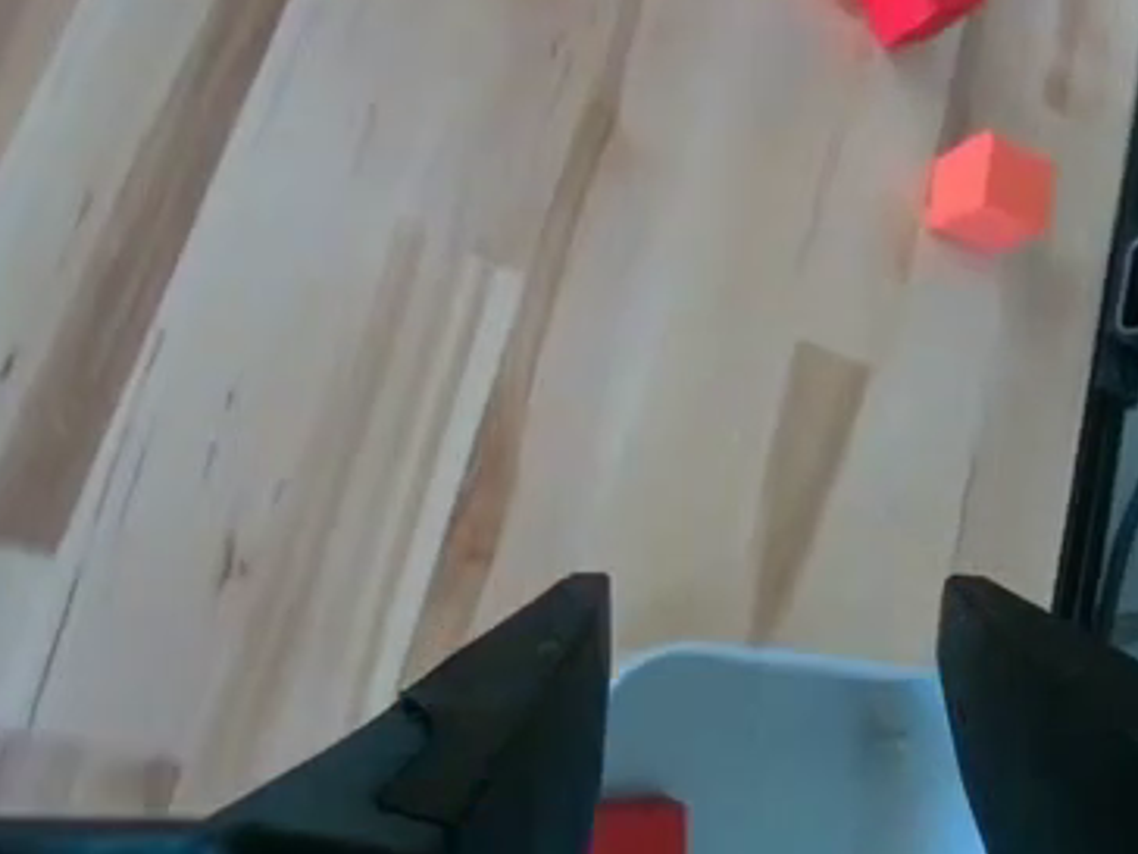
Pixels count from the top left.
### please estimate depth for the orange cube at (x=989, y=204)
Report lengths in millimetres. Number only.
354

### open gripper how much for the orange cube at (x=989, y=204)? Report lengths in millimetres. Number only.
43

